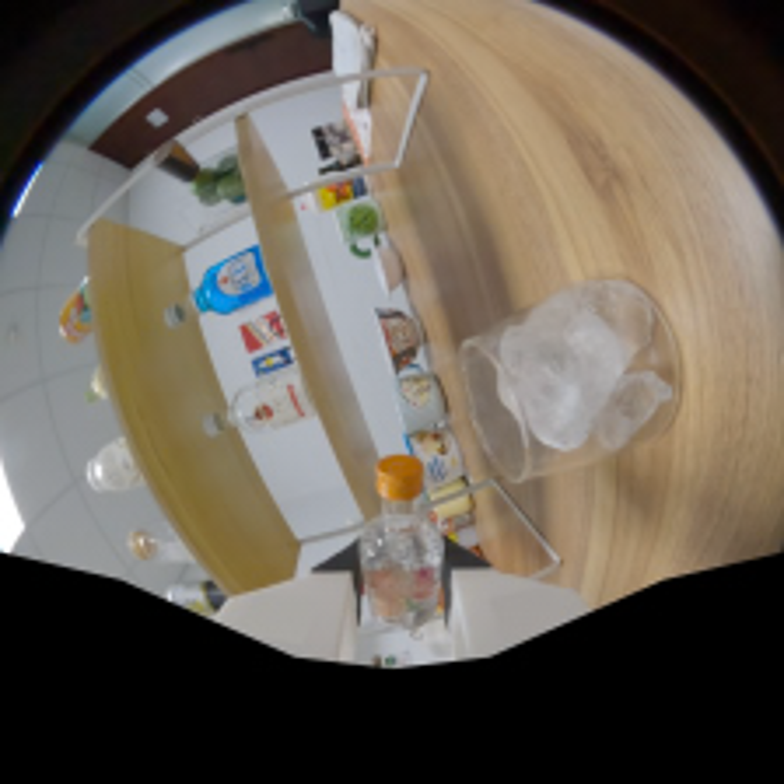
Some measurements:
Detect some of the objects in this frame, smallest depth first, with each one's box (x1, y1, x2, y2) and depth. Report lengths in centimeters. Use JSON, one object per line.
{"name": "ice cube", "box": [595, 371, 672, 452], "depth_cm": 8.6}
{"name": "clear plastic cup", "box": [458, 280, 679, 483], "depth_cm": 8.8}
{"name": "ice cube", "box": [500, 290, 626, 452], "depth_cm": 9.0}
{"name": "ice cube", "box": [581, 280, 654, 368], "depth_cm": 9.0}
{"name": "green potted plant", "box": [192, 154, 245, 206], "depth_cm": 14.6}
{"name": "blue bottle", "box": [164, 245, 273, 326], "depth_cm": 17.4}
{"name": "clear glass bottle", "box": [203, 371, 315, 438], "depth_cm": 19.6}
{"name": "clear glass bottle", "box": [164, 581, 228, 616], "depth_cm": 23.8}

